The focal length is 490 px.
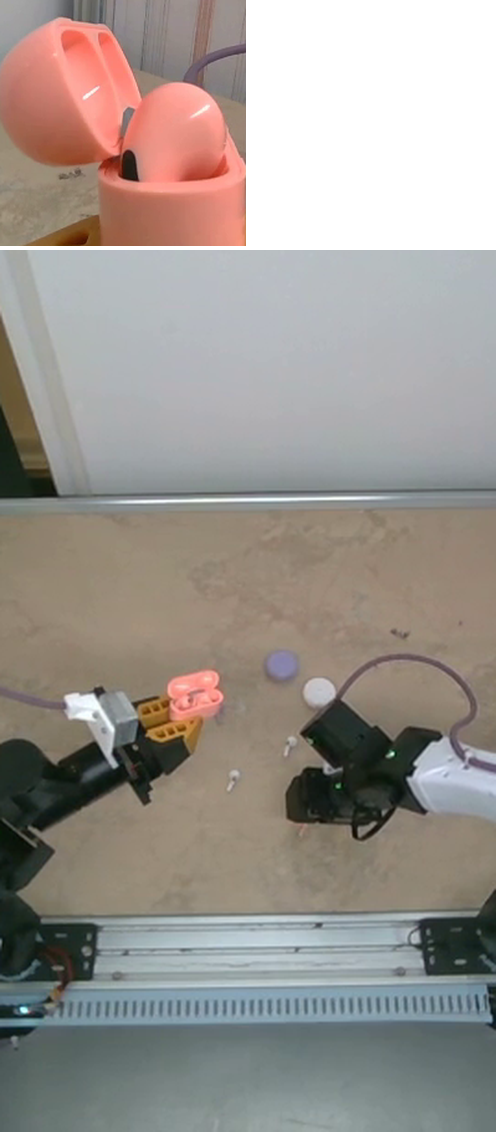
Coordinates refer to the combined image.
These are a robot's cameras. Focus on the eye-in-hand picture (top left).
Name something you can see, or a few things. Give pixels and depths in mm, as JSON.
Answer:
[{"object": "seated coral earbud", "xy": [175, 128], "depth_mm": 67}]

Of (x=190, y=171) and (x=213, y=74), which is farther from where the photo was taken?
(x=213, y=74)

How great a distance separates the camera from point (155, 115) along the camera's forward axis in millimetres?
68

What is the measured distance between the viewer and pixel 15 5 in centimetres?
90.0

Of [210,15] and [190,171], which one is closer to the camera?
[190,171]

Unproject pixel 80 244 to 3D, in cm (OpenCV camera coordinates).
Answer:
(-0.7, 2.0, 8.3)

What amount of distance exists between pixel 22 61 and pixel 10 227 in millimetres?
443

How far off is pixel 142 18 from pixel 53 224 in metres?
0.51

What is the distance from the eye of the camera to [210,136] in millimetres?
68

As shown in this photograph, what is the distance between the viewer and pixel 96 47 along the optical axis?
0.276 feet

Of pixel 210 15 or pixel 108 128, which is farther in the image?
pixel 210 15

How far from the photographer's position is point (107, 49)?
9.1cm

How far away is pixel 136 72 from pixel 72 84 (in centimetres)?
79.2

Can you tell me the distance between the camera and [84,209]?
51.4cm

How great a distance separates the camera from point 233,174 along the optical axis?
66 mm

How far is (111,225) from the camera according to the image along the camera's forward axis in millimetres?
66

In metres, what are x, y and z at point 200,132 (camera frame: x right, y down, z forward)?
(0.011, 0.001, 0.067)
